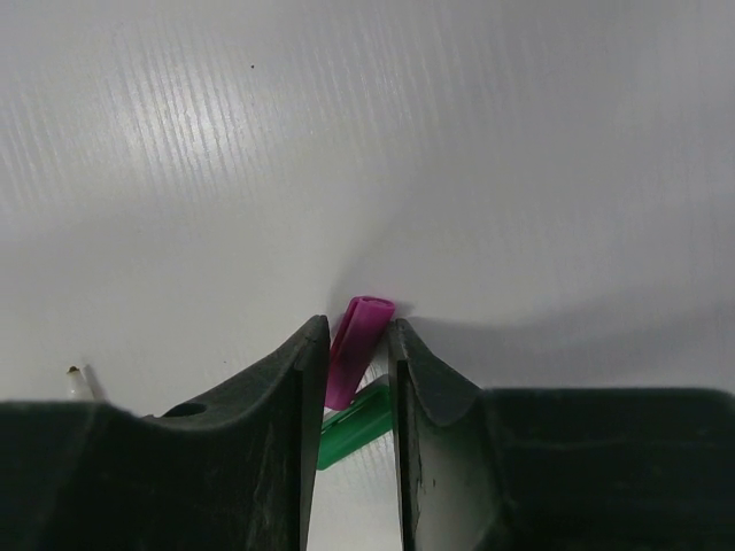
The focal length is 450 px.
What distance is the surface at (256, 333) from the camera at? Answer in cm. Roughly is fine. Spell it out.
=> Sixteen centimetres
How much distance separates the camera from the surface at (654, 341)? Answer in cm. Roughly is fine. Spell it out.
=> Fourteen centimetres
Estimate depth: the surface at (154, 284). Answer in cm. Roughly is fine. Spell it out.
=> Seventeen centimetres
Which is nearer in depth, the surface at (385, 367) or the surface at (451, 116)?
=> The surface at (451, 116)
